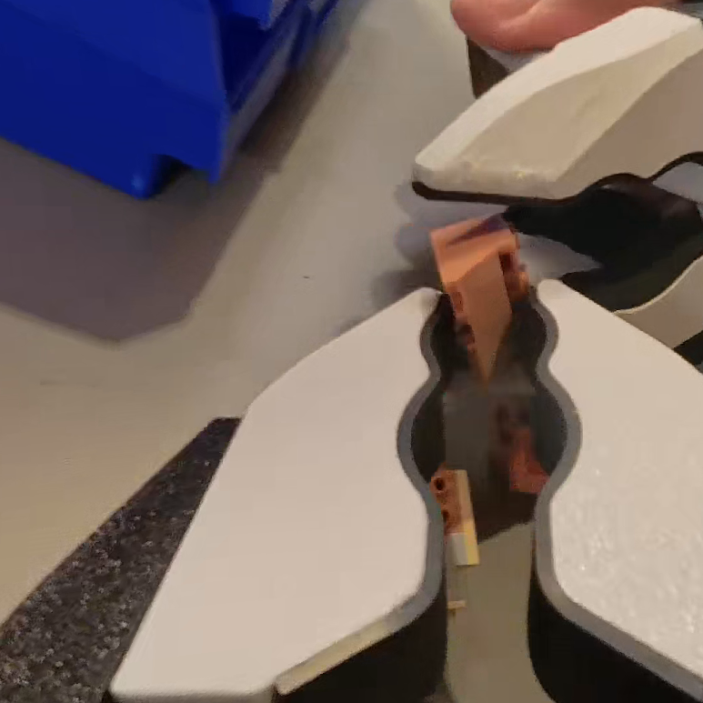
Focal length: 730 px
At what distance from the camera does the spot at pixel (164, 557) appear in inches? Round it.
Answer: 3 inches
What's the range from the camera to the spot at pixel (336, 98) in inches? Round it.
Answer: 11 inches
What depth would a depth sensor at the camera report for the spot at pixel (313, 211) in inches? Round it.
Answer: 10 inches
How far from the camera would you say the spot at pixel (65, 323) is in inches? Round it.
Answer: 8 inches
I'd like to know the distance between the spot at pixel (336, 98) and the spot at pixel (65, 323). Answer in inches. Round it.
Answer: 5 inches
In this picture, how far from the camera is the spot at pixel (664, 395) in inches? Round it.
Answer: 4 inches
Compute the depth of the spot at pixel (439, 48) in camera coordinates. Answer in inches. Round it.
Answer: 13 inches
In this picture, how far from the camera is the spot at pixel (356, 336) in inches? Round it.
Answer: 4 inches
